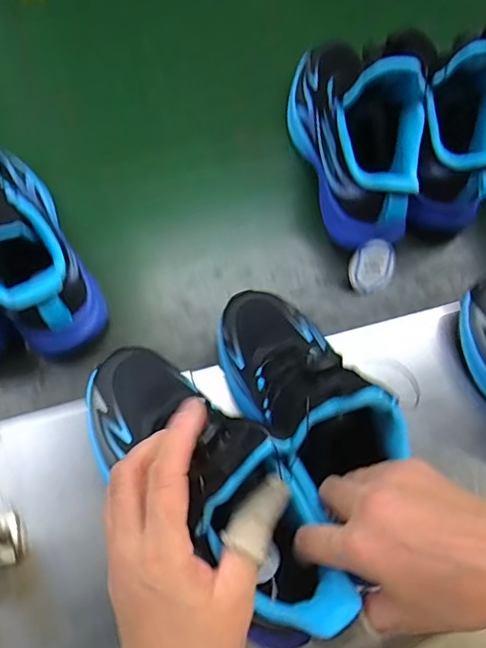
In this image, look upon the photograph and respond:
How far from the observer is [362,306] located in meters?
0.49

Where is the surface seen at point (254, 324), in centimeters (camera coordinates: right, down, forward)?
(0.9, 0.1, 40.3)

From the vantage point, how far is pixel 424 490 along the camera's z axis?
0.869 feet

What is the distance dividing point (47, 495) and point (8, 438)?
0.06 m

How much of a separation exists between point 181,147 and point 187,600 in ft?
1.46

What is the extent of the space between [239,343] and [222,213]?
17.0cm

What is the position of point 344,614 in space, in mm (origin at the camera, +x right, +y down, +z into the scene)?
(53, 152, 266)

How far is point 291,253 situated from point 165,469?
0.30 meters

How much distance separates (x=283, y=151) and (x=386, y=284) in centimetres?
18.0

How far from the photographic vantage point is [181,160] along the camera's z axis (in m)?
0.54

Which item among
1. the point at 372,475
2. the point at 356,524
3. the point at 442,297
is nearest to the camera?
the point at 356,524

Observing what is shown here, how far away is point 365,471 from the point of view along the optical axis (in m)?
0.30

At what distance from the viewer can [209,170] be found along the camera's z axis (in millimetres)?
530

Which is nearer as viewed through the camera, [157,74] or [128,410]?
[128,410]

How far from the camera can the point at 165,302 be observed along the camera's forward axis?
478 mm

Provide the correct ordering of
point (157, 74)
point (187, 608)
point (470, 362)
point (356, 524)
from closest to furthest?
point (187, 608) → point (356, 524) → point (470, 362) → point (157, 74)

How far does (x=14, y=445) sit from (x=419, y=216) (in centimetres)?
41.6

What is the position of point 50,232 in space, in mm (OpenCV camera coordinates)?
(-149, -71, 392)

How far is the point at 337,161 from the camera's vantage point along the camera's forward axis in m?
0.46

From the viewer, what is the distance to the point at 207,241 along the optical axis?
49.7 cm

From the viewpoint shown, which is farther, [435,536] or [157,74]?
[157,74]

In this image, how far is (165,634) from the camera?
229 mm

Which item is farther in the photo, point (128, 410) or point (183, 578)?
point (128, 410)
